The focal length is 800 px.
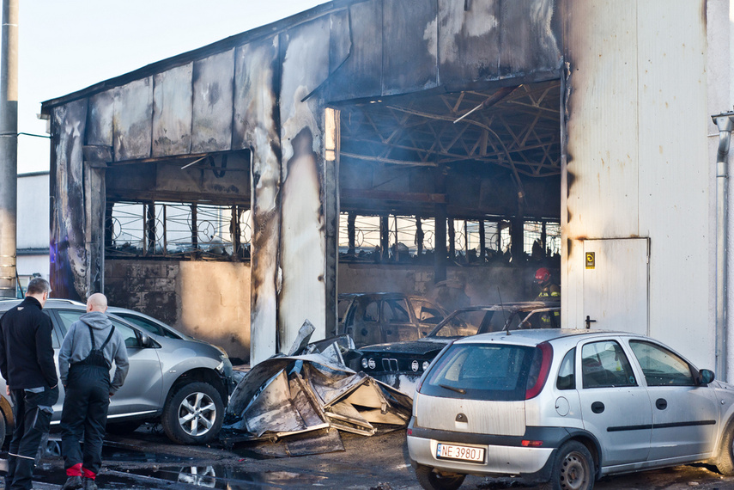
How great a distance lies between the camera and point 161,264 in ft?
62.3

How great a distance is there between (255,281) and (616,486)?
8.04m

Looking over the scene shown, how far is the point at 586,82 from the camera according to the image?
412 inches

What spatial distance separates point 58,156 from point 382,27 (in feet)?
28.7

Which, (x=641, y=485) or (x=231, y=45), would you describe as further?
(x=231, y=45)

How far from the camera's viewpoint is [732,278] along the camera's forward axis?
9234 mm

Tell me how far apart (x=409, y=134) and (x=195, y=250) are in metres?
5.96

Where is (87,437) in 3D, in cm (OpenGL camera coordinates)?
(-251, -173, -722)

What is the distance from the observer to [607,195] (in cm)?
1031

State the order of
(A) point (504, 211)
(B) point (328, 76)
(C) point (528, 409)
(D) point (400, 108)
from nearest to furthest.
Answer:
(C) point (528, 409), (B) point (328, 76), (D) point (400, 108), (A) point (504, 211)

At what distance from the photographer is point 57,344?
920 cm

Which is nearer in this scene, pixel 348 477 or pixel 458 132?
pixel 348 477

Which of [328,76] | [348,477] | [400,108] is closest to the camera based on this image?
[348,477]

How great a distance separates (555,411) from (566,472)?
48 centimetres

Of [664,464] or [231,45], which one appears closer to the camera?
[664,464]

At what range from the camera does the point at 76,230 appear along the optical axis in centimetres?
1703

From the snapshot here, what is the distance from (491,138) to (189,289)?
325 inches

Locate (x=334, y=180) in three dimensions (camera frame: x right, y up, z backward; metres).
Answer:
(-0.54, 1.05, -13.25)

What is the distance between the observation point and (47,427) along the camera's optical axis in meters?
7.11

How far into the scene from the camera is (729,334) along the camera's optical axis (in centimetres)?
927

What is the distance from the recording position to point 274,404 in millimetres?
10305

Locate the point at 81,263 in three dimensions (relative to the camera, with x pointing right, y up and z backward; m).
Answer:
(-5.98, -0.39, -16.86)

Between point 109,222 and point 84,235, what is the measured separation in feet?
4.78
